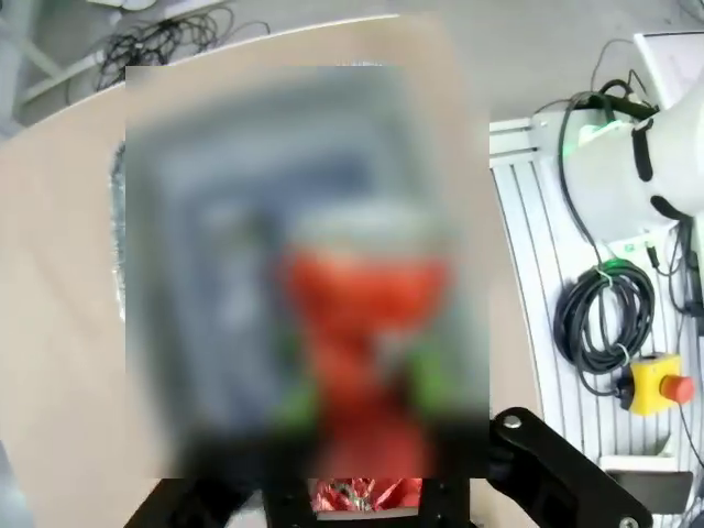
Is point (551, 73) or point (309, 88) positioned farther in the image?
point (551, 73)

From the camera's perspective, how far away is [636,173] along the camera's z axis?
1.058ft

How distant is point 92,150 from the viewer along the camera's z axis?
32.3 centimetres

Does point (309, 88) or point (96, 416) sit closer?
point (309, 88)

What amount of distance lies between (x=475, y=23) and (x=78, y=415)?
1591 mm

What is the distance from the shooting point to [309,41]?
0.332 meters

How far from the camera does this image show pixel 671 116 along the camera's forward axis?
259 millimetres

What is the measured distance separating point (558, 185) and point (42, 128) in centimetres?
62.1

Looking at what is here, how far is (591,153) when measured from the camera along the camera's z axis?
0.398 meters

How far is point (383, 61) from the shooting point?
1.095 ft

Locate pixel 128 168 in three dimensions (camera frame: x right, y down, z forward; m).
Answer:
(-0.163, -0.074, 0.253)

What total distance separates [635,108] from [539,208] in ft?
0.636

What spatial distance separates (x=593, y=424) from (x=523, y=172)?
35.8 cm

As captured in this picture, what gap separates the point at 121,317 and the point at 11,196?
0.209 m

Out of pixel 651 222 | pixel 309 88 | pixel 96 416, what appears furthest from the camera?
pixel 651 222

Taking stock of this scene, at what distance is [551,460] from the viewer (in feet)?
0.273

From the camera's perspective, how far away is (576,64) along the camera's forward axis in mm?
1254

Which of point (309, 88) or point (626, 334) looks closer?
point (309, 88)

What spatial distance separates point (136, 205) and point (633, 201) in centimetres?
46.6

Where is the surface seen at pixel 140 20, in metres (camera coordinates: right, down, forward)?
(-0.830, -0.977, 1.186)

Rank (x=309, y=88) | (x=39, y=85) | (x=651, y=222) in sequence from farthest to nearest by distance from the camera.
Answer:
(x=39, y=85) → (x=651, y=222) → (x=309, y=88)

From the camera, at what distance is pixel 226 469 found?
9.4 cm

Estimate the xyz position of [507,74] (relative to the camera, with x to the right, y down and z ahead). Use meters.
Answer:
(0.554, -0.699, 1.235)
